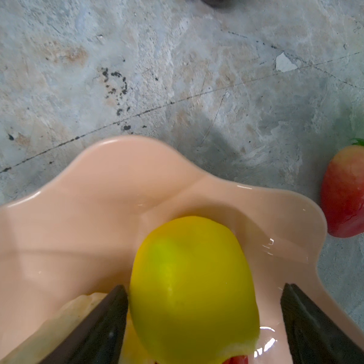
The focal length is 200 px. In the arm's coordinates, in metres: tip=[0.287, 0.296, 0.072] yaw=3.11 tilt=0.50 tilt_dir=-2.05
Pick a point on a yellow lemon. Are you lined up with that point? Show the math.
Yellow lemon: pixel (188, 284)
Spot straight below the gripper: (202, 295)
Offset right in the image ≈ -0.006 m
Offset up in the image ≈ 0.008 m
Image right, in the arm's axes = (cos(yaw), sin(yaw)) = (cos(3.11), sin(3.11)) = (-1.000, 0.032)
Image up, in the arm's axes = (-sin(yaw), cos(yaw)) = (-0.032, -1.000)
Move = offset right × image right + offset up × image up = -0.006 × (-1.000, 0.032) + 0.008 × (-0.032, -1.000) = (0.006, -0.008) m
New position = tip + move = (0.287, 0.296) + (0.006, -0.008) = (0.293, 0.288) m
Distance to move = √(0.006² + (-0.008)²) = 0.010 m
Lined up (within 0.02 m)? 0.010 < 0.02, so yes
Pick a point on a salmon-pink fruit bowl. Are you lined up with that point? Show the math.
Salmon-pink fruit bowl: pixel (62, 221)
Spot straight below the gripper: (202, 295)
Offset right in the image ≈ -0.065 m
Offset up in the image ≈ 0.031 m
Image right, in the arm's axes = (cos(yaw), sin(yaw)) = (cos(3.11), sin(3.11)) = (-1.000, 0.032)
Image up, in the arm's axes = (-sin(yaw), cos(yaw)) = (-0.032, -1.000)
Move = offset right × image right + offset up × image up = -0.065 × (-1.000, 0.032) + 0.031 × (-0.032, -1.000) = (0.064, -0.033) m
New position = tip + move = (0.287, 0.296) + (0.064, -0.033) = (0.351, 0.263) m
Distance to move = √(0.064² + (-0.033)²) = 0.072 m
Lined up (within 0.02 m)? 0.072 ≥ 0.02, so no
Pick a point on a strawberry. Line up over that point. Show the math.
Strawberry: pixel (361, 192)
Spot straight below the gripper: (202, 295)
Offset right in the image ≈ 0.124 m
Offset up in the image ≈ 0.041 m
Image right, in the arm's axes = (cos(yaw), sin(yaw)) = (cos(3.11), sin(3.11)) = (-1.000, 0.032)
Image up, in the arm's axes = (-sin(yaw), cos(yaw)) = (-0.032, -1.000)
Move = offset right × image right + offset up × image up = 0.124 × (-1.000, 0.032) + 0.041 × (-0.032, -1.000) = (-0.125, -0.037) m
New position = tip + move = (0.287, 0.296) + (-0.125, -0.037) = (0.162, 0.259) m
Distance to move = √((-0.125)² + (-0.037)²) = 0.130 m
Already lined up (within 0.02 m)? 0.130 ≥ 0.02, so no
